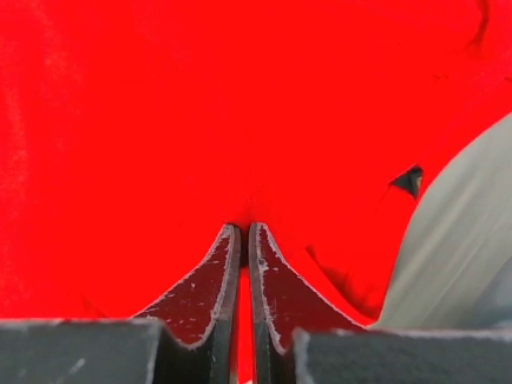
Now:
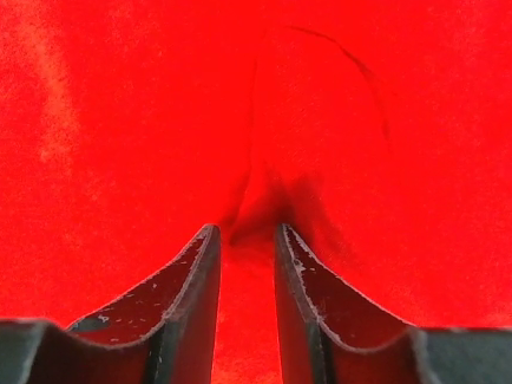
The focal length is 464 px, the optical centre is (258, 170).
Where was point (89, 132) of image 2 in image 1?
[69, 43]
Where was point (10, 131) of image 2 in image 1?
[30, 54]
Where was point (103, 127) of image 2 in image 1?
[76, 37]
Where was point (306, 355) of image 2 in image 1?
on the gripper
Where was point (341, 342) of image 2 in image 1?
on the gripper
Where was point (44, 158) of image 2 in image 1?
[50, 64]
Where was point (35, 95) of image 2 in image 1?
[39, 30]
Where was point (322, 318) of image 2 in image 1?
on the gripper
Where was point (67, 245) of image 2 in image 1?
[72, 114]
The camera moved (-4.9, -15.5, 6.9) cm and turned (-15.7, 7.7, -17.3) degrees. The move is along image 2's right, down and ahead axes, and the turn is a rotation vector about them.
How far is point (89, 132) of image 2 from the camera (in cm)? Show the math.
Match in image 1: (69, 43)
Lens distortion: small
Without the rotation = (69, 43) rotated by (15.7, -7.7, 17.3) degrees = (37, -198)
Disparity in y = -198 − 132 = -330 px
Pixels from centre = -198 − 170 = -368 px
Depth = (focal length × move down − pixels from centre × move ahead) ÷ disparity = (464 × (-15.5) − (-368) × 6.9) ÷ (-330) = (-7192 − (-2539.2)) ÷ (-330) = -4652.8 ÷ (-330) = 14.1 cm
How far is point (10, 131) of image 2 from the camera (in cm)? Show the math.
Match in image 1: (30, 54)
Lens distortion: small
Without the rotation = (30, 54) rotated by (15.7, -7.7, 17.3) degrees = (-16, -203)
Disparity in y = -203 − 131 = -334 px
Pixels from centre = -203 − 170 = -373 px
Depth = (focal length × move down − pixels from centre × move ahead) ÷ disparity = (464 × (-15.5) − (-373) × 6.9) ÷ (-334) = (-7192 − (-2573.7)) ÷ (-334) = -4618.3 ÷ (-334) = 13.8 cm
